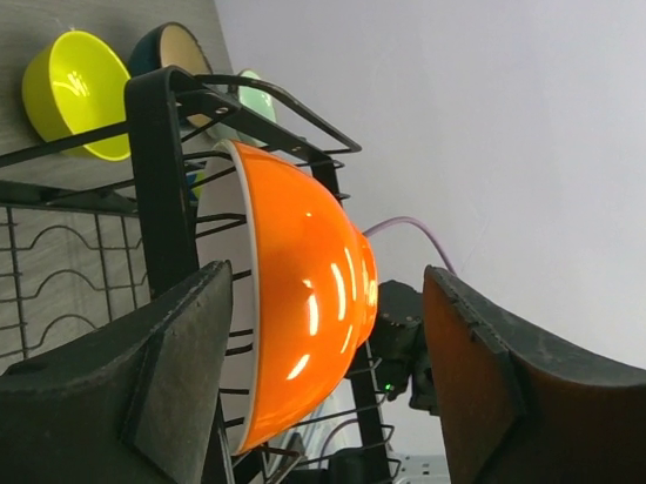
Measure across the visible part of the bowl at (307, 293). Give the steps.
Actual size ≈ 8.9 cm
Edges: (270, 154), (310, 410)
Size in pixels = sqrt((310 - 270)^2 + (410 - 154)^2) = 259 px
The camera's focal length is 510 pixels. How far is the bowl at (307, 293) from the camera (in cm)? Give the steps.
Distance = focal length * actual size / size in pixels = 510 * 8.9 / 259 = 17.5 cm
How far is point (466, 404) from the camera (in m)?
0.089
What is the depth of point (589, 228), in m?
0.846
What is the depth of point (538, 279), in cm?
88.2
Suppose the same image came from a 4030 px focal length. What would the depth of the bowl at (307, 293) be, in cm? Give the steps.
Distance = focal length * actual size / size in pixels = 4030 * 8.9 / 259 = 138.5 cm
